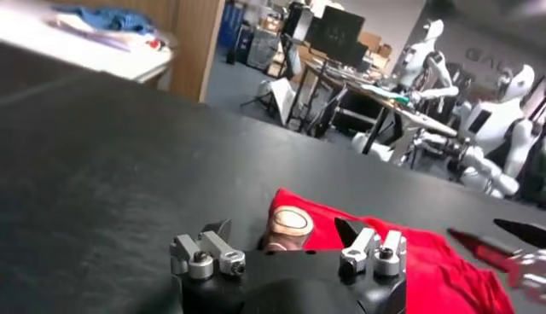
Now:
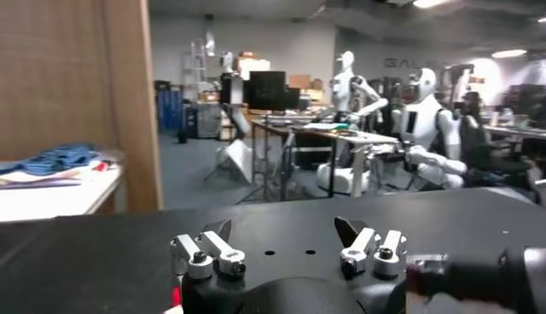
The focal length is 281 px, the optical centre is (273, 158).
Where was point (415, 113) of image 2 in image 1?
[488, 114]
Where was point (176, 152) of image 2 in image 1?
[221, 70]
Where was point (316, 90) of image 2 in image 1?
[381, 57]
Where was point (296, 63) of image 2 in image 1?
[373, 18]
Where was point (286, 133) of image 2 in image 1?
[340, 86]
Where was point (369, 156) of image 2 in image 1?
[416, 141]
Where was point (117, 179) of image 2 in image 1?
[165, 63]
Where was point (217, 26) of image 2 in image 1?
out of view
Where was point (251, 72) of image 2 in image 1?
[327, 8]
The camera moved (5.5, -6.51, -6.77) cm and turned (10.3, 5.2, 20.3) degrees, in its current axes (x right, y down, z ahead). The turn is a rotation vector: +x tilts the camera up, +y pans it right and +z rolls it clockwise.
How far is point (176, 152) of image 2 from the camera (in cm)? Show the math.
Match in image 1: (221, 70)
Lens distortion: small
Without the rotation = (221, 70) rotated by (-10.3, -5.2, -20.3) degrees = (178, 148)
Shift in y = 148 - 152 = -4 px, too small to triangulate
Depth: about 476.9 cm
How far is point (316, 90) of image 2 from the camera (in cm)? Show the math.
Match in image 1: (381, 57)
Lens distortion: small
Without the rotation = (381, 57) rotated by (-10.3, -5.2, -20.3) degrees = (319, 88)
Shift in x = 319 - 316 = 3 px, too small to triangulate
Depth: about 675.0 cm
